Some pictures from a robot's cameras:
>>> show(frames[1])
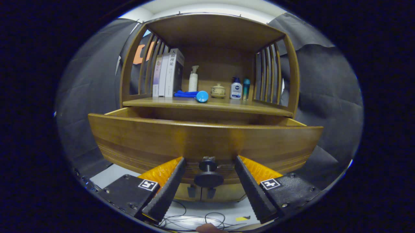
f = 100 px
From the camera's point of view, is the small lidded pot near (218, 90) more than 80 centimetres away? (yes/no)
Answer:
no
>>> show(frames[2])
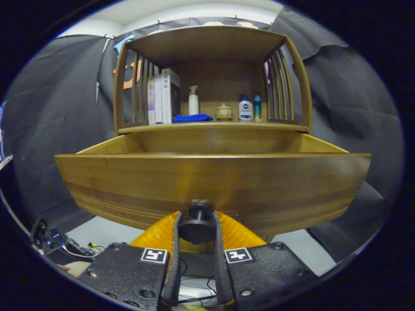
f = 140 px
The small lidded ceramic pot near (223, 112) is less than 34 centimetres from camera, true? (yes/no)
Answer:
no
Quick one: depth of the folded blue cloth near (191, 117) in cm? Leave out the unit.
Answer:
55
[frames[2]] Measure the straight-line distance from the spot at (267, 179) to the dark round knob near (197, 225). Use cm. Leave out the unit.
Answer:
9
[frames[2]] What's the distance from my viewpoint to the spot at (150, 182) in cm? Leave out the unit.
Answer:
15
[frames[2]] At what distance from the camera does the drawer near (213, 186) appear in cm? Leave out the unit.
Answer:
15
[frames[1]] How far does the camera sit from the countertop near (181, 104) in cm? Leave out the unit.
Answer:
24
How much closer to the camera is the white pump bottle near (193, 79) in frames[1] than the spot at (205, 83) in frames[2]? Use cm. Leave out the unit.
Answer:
11
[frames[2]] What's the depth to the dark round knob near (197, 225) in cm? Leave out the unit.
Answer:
11
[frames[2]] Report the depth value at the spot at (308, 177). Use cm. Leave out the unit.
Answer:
14
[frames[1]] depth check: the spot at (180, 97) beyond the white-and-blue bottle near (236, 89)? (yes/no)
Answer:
no
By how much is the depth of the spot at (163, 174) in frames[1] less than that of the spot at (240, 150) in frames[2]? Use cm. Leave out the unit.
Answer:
32
